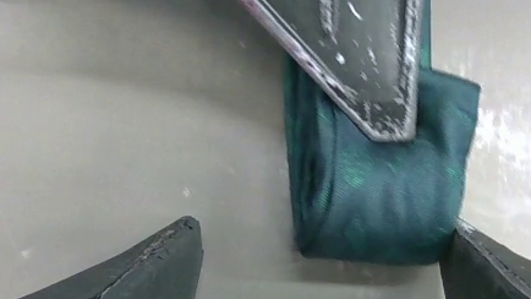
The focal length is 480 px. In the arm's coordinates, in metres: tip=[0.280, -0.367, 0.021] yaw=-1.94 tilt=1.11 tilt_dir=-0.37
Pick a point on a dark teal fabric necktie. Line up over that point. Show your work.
Dark teal fabric necktie: pixel (372, 202)
Where the gripper would land: (317, 229)
Gap right in the picture ~ 0.015 m
Gap up in the picture ~ 0.004 m
Picture right, in the arm's axes = (cos(yaw), sin(yaw)) = (cos(-1.94), sin(-1.94)) = (-0.361, -0.933)
Picture up, in the arm's axes = (-sin(yaw), cos(yaw)) = (0.933, -0.361)
Move = gap right * picture right + gap up * picture up = 0.015 * (-0.361, -0.933) + 0.004 * (0.933, -0.361) = (-0.002, -0.015) m
Goal = tip + move = (0.280, -0.367) + (-0.002, -0.015) = (0.278, -0.382) m
Length of the move = sqrt((-0.002)**2 + (-0.015)**2) = 0.015 m
Already lined up (within 0.02 m)? 0.015 < 0.02, so yes
